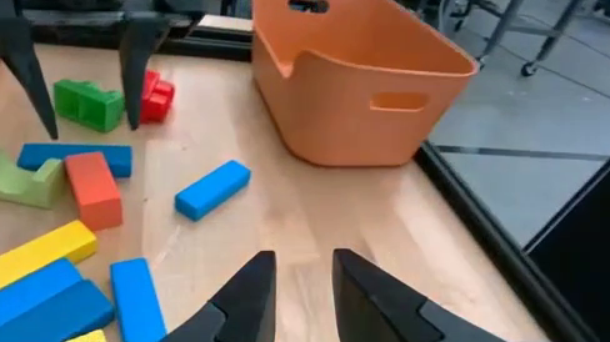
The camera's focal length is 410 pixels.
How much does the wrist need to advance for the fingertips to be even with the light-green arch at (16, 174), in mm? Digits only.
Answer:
203
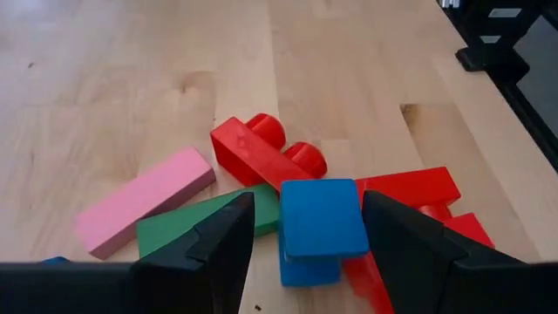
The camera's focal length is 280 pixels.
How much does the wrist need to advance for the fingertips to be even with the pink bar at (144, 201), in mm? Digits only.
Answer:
41
